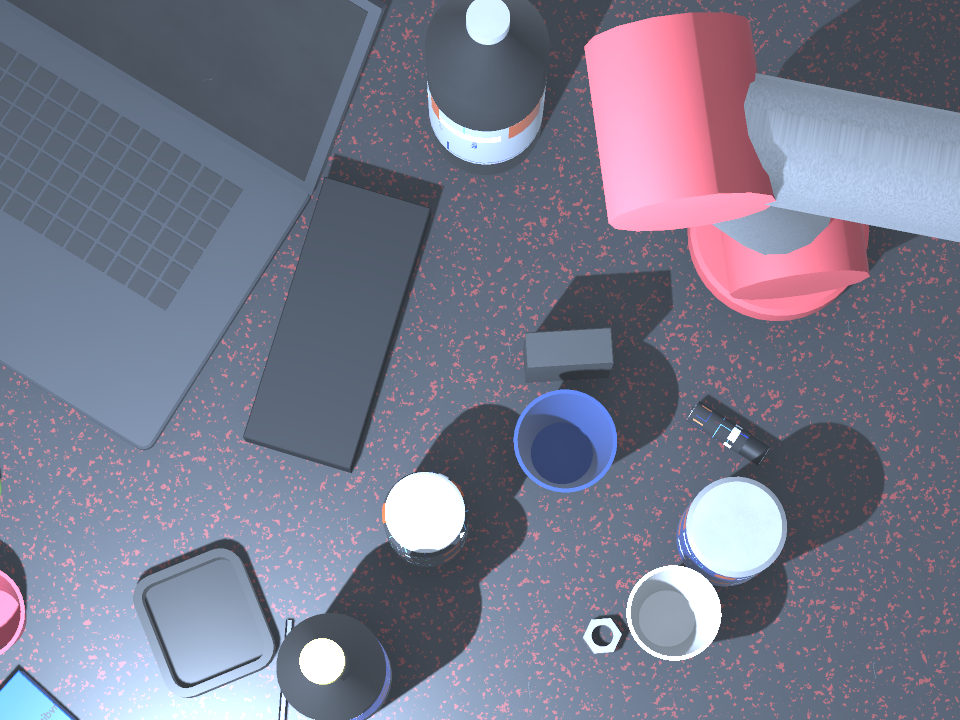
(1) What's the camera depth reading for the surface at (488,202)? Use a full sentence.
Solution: From the lens, the surface at (488,202) is about 2.26 meters away.
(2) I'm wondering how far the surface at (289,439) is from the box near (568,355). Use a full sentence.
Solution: Taking depth into account, the box near (568,355) and the surface at (289,439) are 0.23 meters apart.
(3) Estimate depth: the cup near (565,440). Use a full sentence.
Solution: The camera's distance to the cup near (565,440) comes out to 2.23 meters.
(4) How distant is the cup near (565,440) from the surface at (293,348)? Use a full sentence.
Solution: The 3D distance between the surface at (293,348) and the cup near (565,440) comes to 0.22 meters.
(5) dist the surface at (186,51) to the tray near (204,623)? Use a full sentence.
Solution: A straight line from the surface at (186,51) to the tray near (204,623) would be 0.44 meters long.
